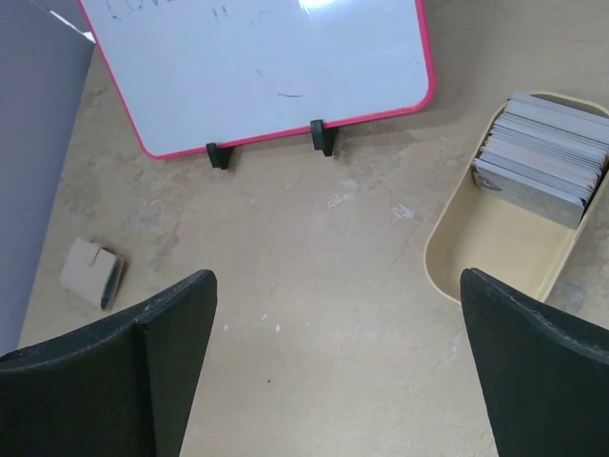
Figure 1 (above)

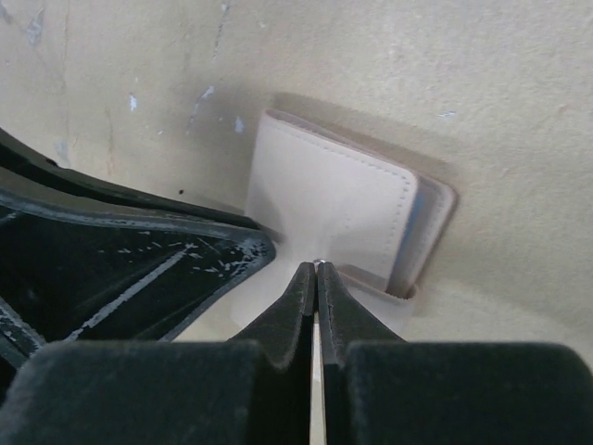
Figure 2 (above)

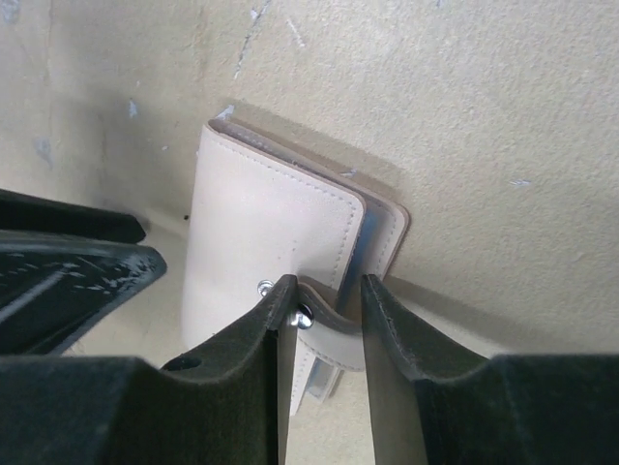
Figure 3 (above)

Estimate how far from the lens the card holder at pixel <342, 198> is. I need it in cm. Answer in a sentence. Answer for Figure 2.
The distance between the camera and the card holder at pixel <342, 198> comes out to 15.2cm.
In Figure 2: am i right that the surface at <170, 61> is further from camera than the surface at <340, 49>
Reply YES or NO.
YES
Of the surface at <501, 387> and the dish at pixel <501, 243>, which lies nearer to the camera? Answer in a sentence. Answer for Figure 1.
Measured from the camera, the closer of the surface at <501, 387> and the dish at pixel <501, 243> is the surface at <501, 387>.
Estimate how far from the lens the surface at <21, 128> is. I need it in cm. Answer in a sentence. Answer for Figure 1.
Relative to the camera, the surface at <21, 128> sits at a depth of 73.5cm.
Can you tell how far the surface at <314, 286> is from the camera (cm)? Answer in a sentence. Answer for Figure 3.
Looking through the camera, the surface at <314, 286> is about 15.0cm away.
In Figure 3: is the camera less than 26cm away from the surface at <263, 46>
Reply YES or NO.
YES
